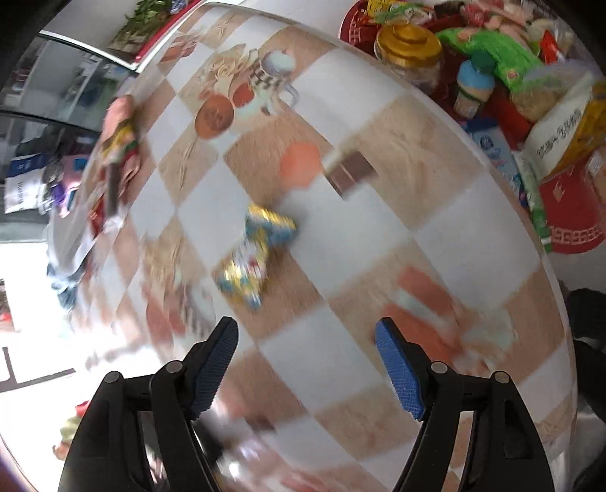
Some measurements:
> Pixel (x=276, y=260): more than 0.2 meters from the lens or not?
nope
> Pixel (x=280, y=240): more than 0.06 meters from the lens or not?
yep
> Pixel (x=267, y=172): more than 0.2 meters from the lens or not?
nope
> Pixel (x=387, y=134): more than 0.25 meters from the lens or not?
nope
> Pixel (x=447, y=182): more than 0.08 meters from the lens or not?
yep
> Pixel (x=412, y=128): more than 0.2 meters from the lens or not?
nope
